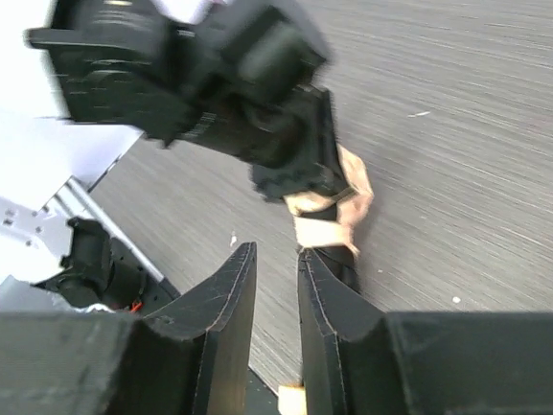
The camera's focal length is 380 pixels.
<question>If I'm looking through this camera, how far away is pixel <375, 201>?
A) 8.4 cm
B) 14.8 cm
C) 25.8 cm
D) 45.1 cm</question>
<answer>D</answer>
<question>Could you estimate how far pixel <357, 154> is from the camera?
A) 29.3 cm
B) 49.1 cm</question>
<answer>B</answer>
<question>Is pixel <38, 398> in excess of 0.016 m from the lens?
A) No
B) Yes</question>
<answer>B</answer>
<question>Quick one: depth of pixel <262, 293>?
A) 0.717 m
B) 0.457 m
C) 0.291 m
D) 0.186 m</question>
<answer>B</answer>
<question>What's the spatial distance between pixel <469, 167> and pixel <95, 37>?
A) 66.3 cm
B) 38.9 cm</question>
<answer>B</answer>
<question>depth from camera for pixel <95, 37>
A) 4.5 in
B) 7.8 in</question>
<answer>B</answer>
